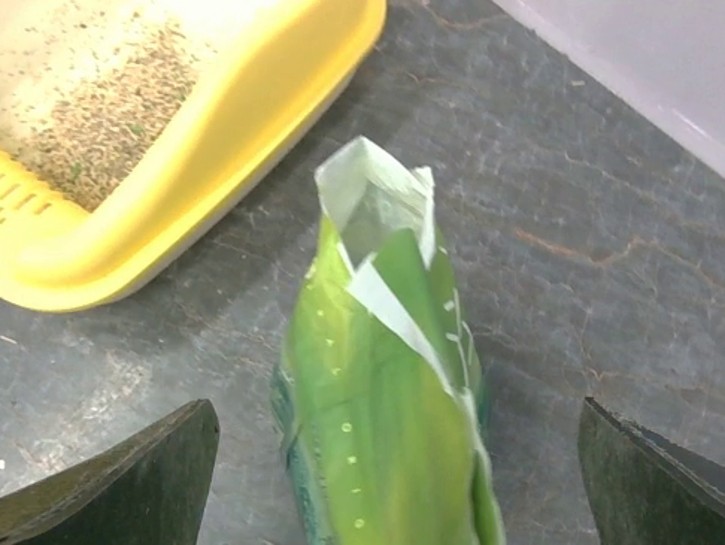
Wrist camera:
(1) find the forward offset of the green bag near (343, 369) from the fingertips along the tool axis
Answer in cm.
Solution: 9.0
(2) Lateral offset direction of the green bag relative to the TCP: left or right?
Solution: left
